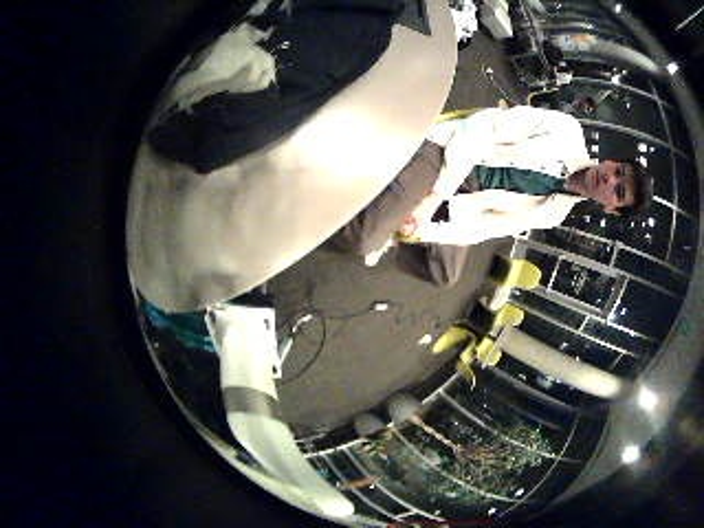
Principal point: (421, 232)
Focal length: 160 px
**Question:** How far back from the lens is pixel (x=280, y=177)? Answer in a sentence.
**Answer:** Pixel (x=280, y=177) appears at a camera distance of 135 millimeters.

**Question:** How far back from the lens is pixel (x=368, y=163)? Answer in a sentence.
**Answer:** Pixel (x=368, y=163) appears at a camera distance of 201 millimeters.

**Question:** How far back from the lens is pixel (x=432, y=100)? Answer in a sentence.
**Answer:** Pixel (x=432, y=100) appears at a camera distance of 237 millimeters.

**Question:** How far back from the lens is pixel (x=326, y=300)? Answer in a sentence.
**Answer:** Pixel (x=326, y=300) appears at a camera distance of 941 millimeters.

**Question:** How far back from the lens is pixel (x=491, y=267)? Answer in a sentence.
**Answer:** Pixel (x=491, y=267) appears at a camera distance of 2646 millimeters.

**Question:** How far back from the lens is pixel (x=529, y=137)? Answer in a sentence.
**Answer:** Pixel (x=529, y=137) appears at a camera distance of 421 millimeters.

